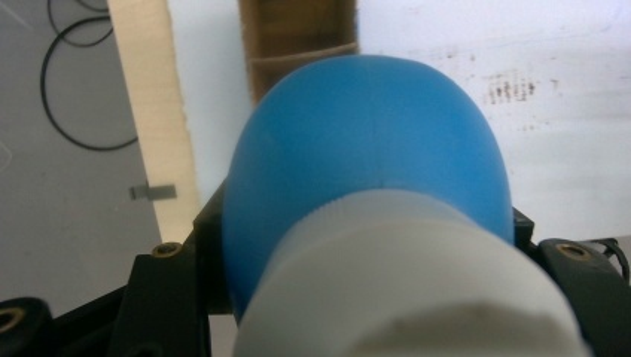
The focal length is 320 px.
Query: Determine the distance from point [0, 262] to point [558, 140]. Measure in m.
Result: 1.760 m
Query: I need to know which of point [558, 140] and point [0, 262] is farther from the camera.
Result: point [0, 262]
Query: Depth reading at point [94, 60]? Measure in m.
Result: 1.076 m
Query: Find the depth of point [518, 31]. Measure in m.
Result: 0.432 m
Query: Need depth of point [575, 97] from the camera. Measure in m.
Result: 0.451 m
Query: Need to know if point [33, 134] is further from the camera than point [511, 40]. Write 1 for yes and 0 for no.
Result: 1
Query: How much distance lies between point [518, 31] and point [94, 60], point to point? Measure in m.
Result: 1.221 m
